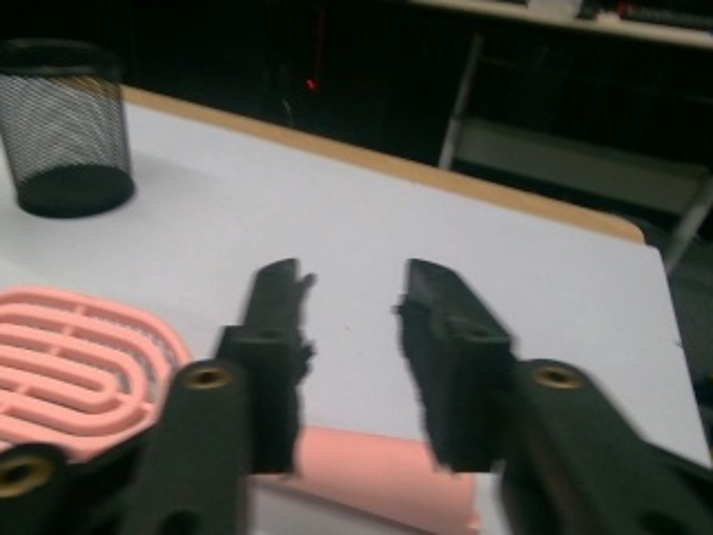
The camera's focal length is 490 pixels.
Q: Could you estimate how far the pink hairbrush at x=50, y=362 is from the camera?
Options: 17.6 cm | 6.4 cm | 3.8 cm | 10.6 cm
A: 17.6 cm
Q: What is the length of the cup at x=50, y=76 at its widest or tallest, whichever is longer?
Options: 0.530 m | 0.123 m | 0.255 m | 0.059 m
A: 0.123 m
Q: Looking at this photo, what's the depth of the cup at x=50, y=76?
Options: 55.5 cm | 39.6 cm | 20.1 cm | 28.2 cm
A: 28.2 cm
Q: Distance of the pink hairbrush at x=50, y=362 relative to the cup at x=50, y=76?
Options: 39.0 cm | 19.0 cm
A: 19.0 cm
